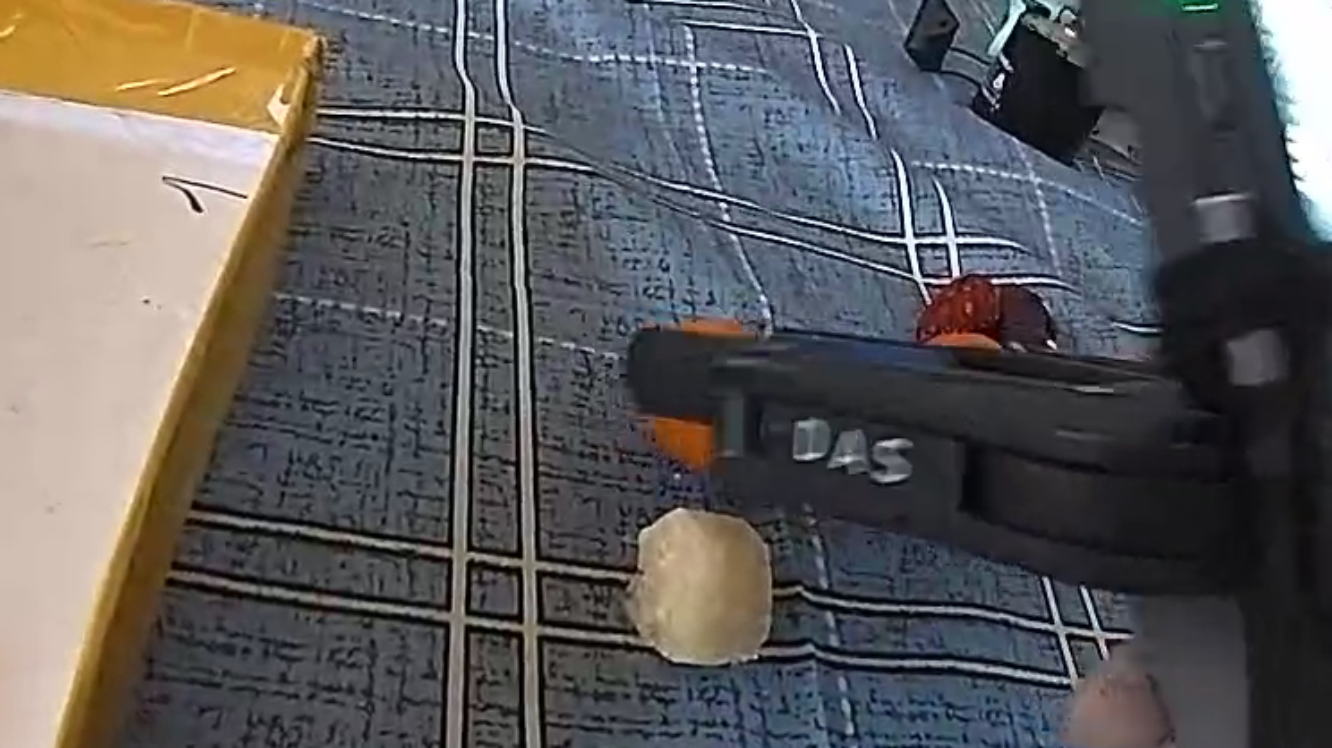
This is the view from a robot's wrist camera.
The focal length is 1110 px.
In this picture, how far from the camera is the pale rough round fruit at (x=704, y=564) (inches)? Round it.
8
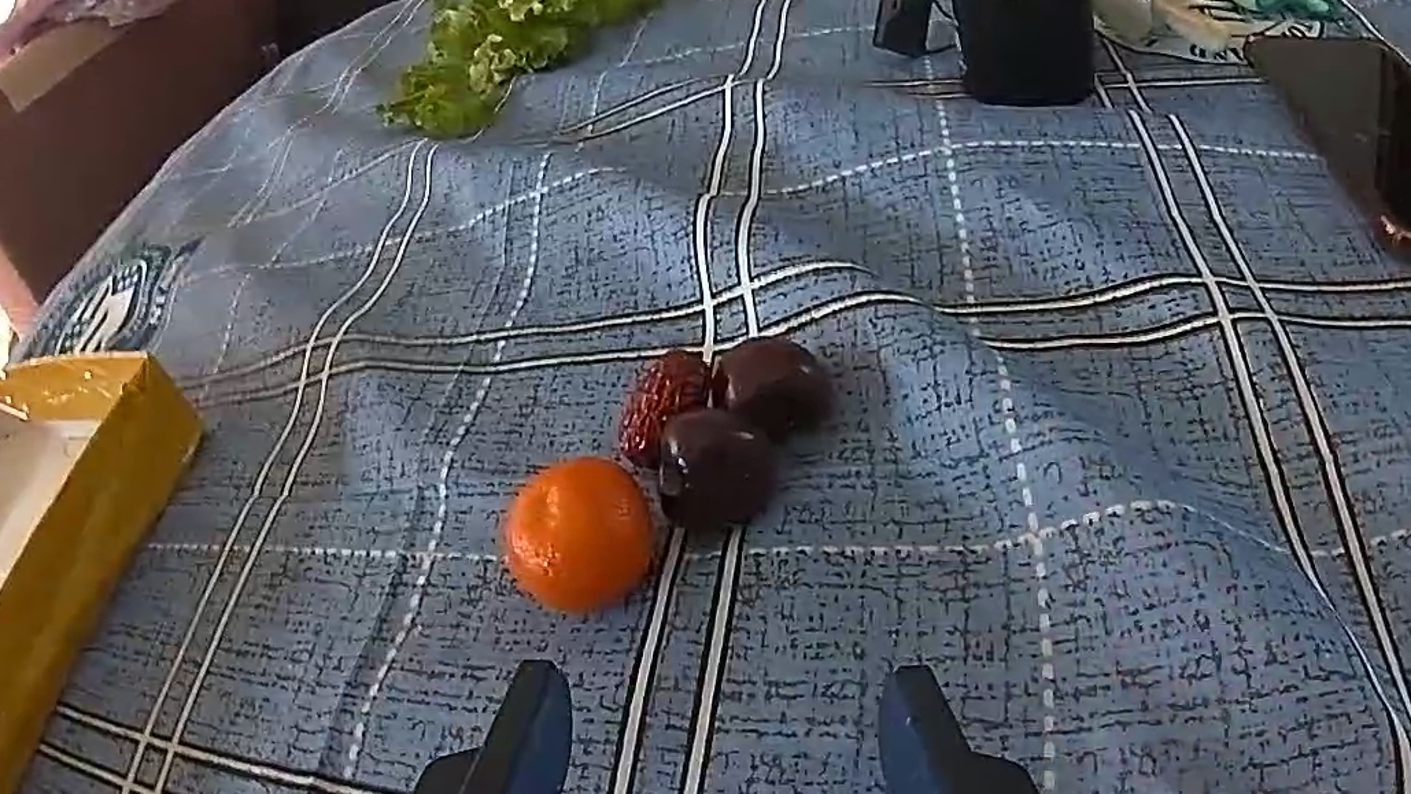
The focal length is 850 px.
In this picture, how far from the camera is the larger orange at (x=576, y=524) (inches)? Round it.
7
